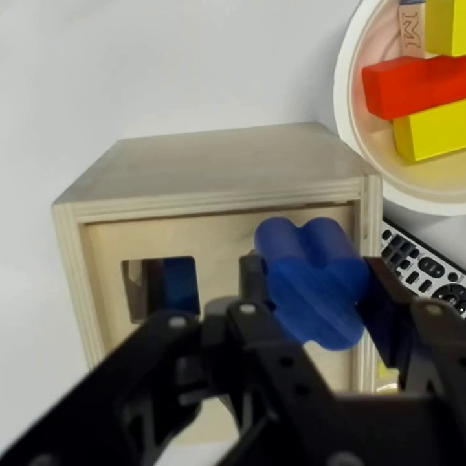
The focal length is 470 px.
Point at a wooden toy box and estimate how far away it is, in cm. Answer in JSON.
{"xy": [178, 193], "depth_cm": 19.5}
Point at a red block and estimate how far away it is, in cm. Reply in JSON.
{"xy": [411, 85], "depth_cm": 27.7}
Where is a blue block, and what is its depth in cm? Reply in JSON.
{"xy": [316, 267], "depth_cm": 15.9}
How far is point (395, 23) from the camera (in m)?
0.290
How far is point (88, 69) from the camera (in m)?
0.312
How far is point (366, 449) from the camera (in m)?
0.077
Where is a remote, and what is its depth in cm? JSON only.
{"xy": [428, 274], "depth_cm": 34.3}
